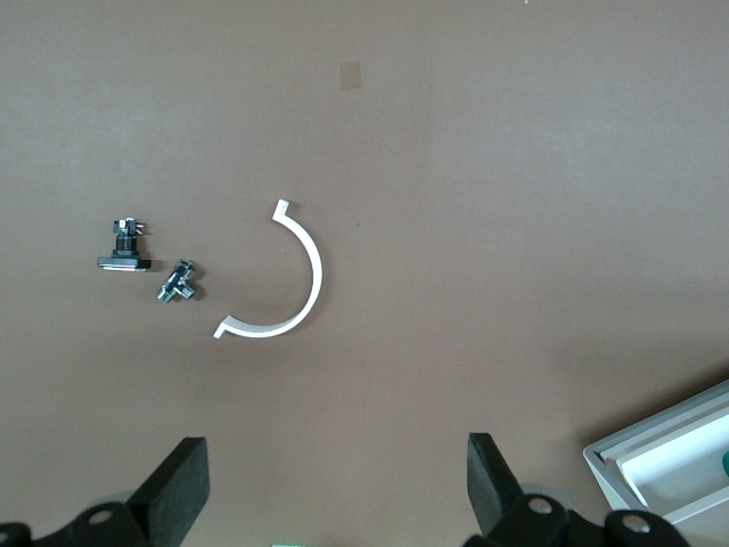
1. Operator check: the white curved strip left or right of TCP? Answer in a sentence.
Relative to the end effector, the white curved strip falls on the left.
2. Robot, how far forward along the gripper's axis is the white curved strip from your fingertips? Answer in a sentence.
To be level with the white curved strip, the gripper must still advance 0.398 meters.
